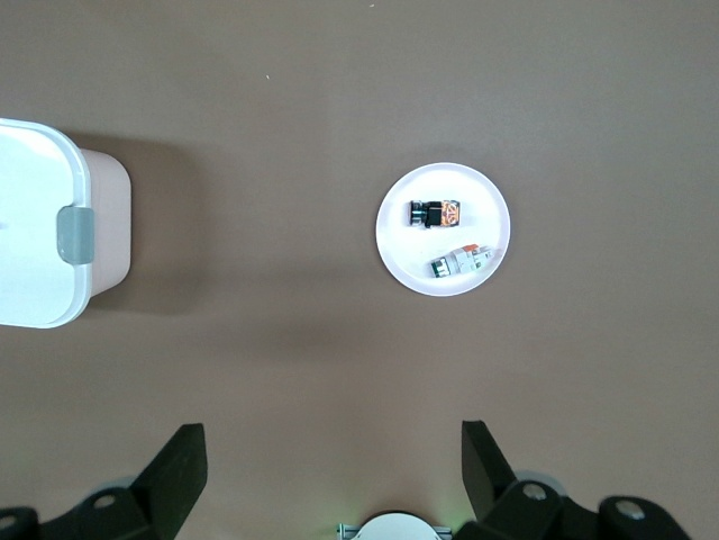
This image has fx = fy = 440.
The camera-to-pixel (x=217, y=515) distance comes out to 0.723 m.
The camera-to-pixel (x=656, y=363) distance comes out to 0.634 m.
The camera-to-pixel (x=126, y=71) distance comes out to 0.604 m.
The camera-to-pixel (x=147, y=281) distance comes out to 0.656 m.
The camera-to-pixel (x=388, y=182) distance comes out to 0.612 m.
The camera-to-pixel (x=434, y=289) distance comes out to 0.622 m.
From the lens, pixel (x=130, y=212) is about 0.636 m away.
